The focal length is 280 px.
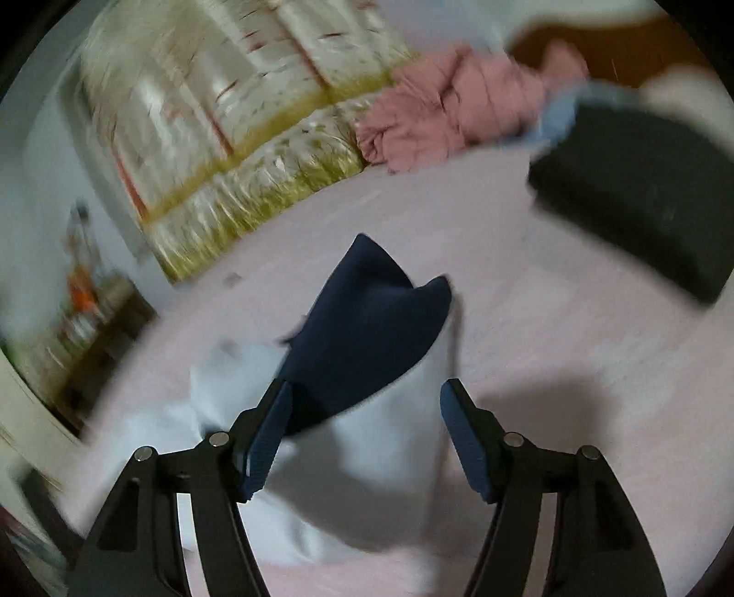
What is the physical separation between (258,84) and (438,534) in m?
1.303

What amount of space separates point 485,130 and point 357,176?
54.8cm

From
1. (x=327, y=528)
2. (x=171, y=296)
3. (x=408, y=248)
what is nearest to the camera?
(x=327, y=528)

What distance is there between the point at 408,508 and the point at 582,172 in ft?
1.025

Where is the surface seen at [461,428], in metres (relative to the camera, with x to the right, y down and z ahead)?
(0.033, 0.041, 0.088)

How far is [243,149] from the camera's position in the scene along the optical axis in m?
0.990

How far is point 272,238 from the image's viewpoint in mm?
873

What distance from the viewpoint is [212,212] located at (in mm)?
1092

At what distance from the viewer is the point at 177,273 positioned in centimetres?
114.2

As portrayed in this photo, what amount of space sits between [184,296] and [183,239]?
29.3 centimetres

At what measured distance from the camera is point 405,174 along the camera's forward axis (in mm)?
741

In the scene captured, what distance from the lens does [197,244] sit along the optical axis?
1124mm

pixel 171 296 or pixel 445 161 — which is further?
pixel 171 296

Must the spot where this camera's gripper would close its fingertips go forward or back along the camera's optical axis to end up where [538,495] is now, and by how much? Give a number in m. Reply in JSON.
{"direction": "back", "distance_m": 0.080}

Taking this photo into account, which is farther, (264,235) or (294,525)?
(264,235)

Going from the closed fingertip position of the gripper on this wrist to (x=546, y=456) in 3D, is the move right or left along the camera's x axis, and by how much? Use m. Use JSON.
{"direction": "right", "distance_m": 0.053}

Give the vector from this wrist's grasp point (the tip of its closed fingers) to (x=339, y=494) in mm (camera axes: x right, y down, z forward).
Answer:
(-18, 78, 18)

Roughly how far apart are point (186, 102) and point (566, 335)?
1521mm

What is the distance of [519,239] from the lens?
28.9 centimetres

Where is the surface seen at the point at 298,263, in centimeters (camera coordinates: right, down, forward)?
(-14.2, -9.7, 57.2)

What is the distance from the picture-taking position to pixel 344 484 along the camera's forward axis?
0.151 m

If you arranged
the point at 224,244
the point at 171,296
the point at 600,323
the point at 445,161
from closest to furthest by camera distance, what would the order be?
the point at 600,323
the point at 445,161
the point at 224,244
the point at 171,296

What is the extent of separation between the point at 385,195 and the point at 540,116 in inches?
18.26

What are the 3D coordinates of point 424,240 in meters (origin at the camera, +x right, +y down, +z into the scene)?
(0.084, -0.100, 0.394)

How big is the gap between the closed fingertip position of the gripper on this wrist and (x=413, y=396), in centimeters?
6.8

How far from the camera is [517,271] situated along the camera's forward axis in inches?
10.05

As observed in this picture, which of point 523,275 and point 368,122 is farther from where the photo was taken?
point 368,122
